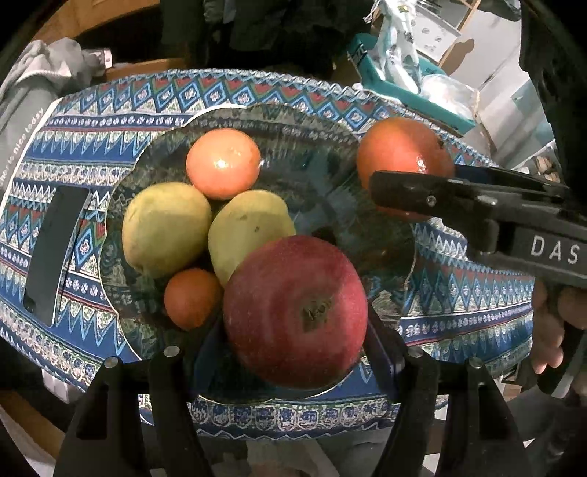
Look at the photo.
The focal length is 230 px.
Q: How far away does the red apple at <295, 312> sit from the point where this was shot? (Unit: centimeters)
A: About 7.5 centimeters.
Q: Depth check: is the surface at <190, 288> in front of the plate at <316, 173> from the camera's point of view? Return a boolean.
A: true
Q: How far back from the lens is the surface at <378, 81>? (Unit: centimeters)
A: Somewhere near 33.2 centimeters.
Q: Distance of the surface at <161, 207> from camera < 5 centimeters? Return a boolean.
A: false
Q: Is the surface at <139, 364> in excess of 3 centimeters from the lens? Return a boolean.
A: true
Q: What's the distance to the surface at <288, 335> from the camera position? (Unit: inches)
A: Around 2.9 inches.
